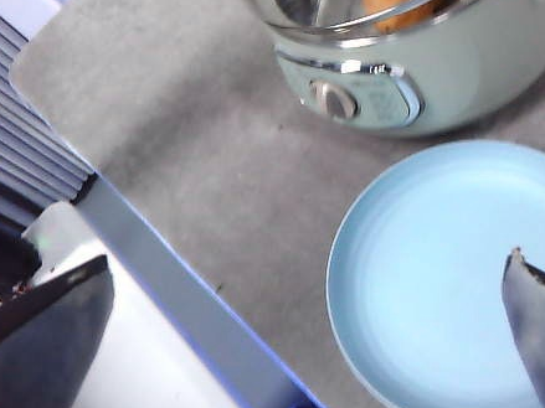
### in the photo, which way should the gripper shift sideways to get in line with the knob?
Right

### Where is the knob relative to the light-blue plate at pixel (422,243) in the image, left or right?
Left

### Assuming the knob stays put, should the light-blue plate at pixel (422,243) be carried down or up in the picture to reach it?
Up

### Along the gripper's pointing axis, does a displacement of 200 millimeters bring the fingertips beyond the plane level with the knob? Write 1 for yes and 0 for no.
0

